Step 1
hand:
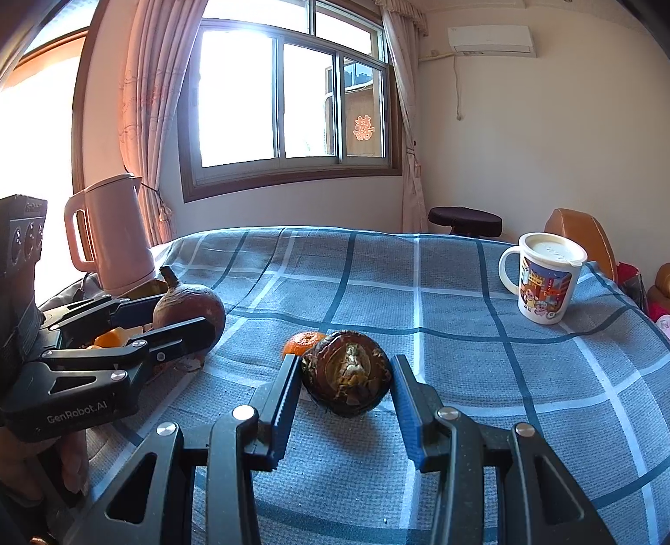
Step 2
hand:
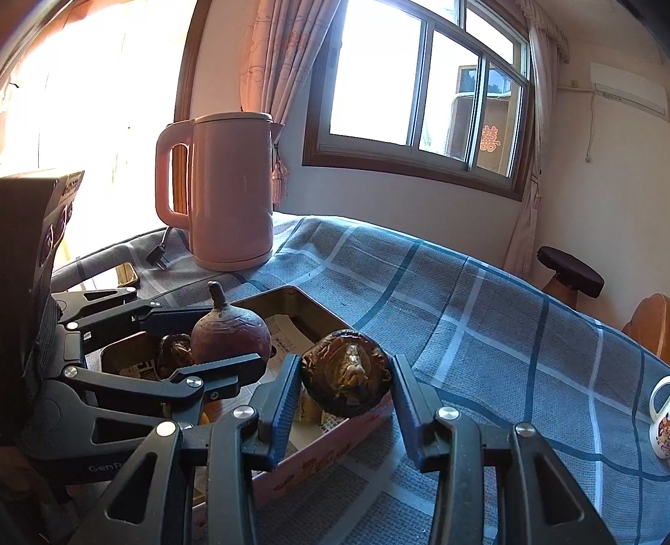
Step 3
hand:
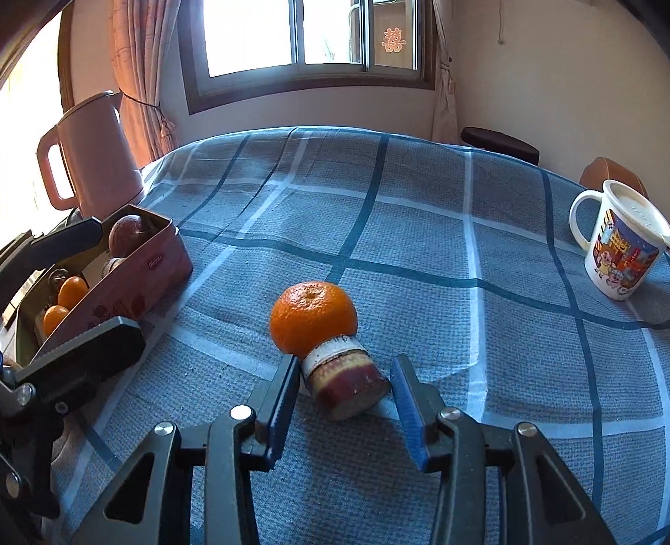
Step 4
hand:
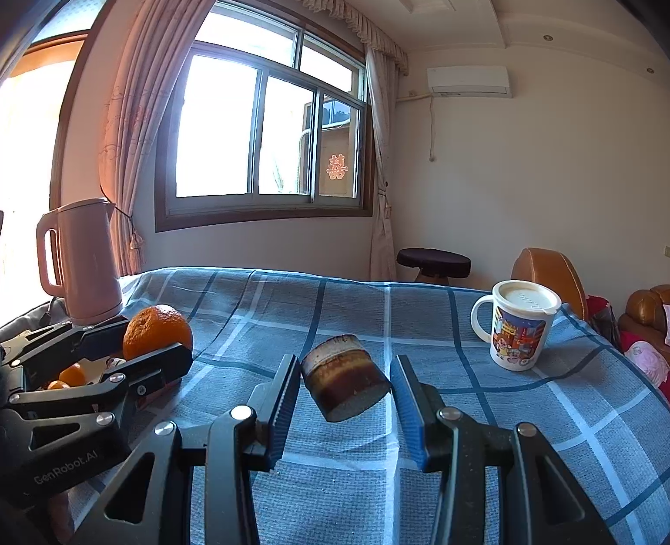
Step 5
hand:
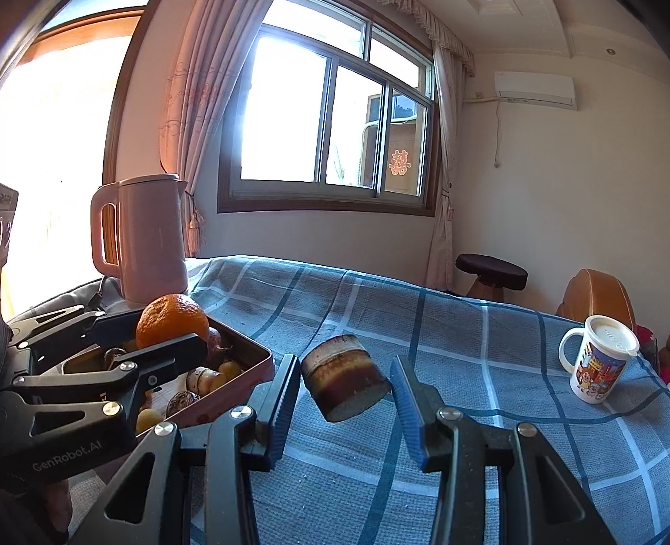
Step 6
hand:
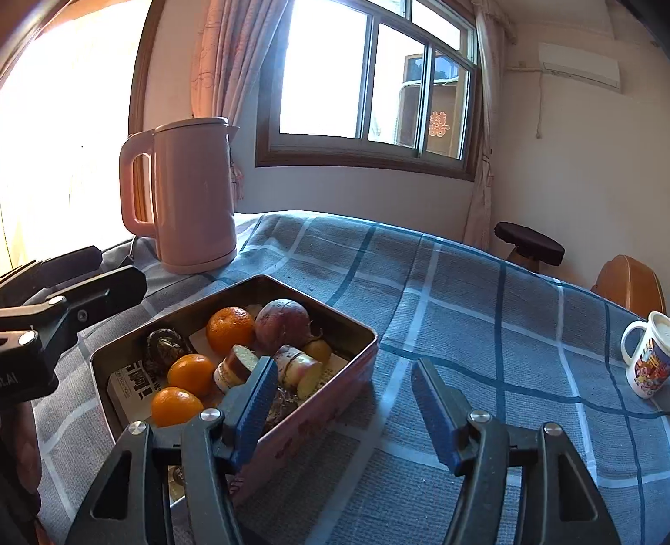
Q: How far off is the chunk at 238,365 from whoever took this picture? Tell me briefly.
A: Somewhere near 16.6cm.
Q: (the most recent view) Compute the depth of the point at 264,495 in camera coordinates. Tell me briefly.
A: Close to 11.6cm.
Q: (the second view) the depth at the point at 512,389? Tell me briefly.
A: Around 20.9cm.
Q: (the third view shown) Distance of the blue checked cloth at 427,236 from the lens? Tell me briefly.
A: 22.9cm from the camera.
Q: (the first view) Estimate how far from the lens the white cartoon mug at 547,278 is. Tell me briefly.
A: About 23.6cm from the camera.
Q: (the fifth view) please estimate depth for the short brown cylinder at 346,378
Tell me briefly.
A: Close to 10.2cm.
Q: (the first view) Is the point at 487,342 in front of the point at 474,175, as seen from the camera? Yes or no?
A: Yes.
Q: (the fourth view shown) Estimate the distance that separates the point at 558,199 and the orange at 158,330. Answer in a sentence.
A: They're about 248.9cm apart.
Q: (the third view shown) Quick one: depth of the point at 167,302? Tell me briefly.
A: Maybe 18.1cm.
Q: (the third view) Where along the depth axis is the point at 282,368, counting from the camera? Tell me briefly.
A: Maybe 10.3cm.
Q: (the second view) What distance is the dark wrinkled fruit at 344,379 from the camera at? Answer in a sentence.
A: The camera is 9.9cm from the dark wrinkled fruit at 344,379.
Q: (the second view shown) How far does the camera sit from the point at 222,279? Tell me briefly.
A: Looks like 34.2cm.
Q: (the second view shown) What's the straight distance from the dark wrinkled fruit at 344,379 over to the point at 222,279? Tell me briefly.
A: Around 29.1cm.
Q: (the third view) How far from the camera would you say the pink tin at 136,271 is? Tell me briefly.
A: Estimated at 16.1cm.
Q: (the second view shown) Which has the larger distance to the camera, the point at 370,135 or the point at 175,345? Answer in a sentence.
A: The point at 370,135 is deeper.
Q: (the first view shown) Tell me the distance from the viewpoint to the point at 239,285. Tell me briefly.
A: Roughly 39.8cm from the viewpoint.
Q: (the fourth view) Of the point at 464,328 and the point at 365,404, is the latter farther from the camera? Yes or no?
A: No.
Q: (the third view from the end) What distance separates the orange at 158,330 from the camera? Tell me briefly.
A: Roughly 11.8cm from the viewpoint.
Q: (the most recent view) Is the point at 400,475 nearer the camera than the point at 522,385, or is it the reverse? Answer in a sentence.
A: The point at 400,475 is closer to the camera.
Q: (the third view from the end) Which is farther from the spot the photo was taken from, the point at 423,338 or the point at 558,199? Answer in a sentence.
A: The point at 558,199 is more distant.
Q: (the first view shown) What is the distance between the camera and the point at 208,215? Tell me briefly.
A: Maybe 119.2cm.
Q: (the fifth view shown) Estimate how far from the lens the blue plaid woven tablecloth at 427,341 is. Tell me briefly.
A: Maybe 34.2cm.
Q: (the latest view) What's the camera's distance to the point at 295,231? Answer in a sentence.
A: That's 42.7cm.
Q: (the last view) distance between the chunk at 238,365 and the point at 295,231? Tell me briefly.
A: Straight line: 29.1cm.
